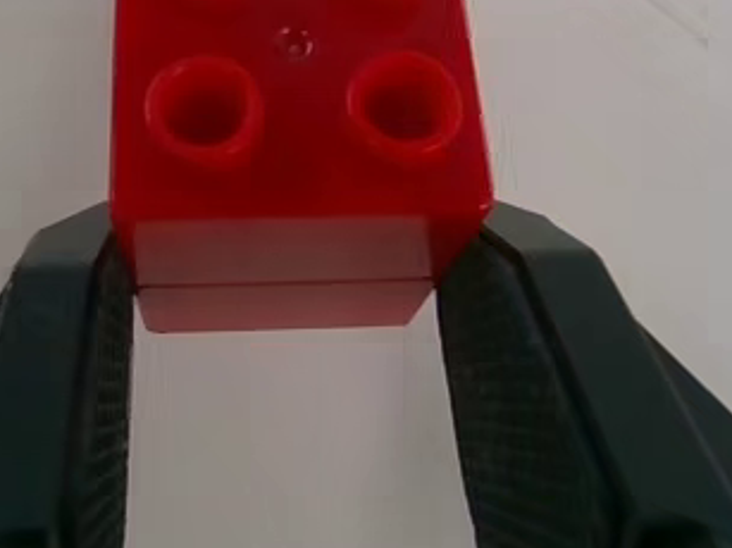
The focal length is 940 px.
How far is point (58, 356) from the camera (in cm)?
6.7
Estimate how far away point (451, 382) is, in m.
0.090
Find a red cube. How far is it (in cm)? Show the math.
Location: (294, 113)
Endpoints: (114, 116), (481, 112)
Size in the image = √((481 - 114)² + (116 - 112)²) = 367 px
True size ≈ 3.2 cm
Distance from the camera = focal length × true size / size in the image = 940 × 3.2 / 367 = 8.2 cm
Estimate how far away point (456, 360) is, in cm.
8.8
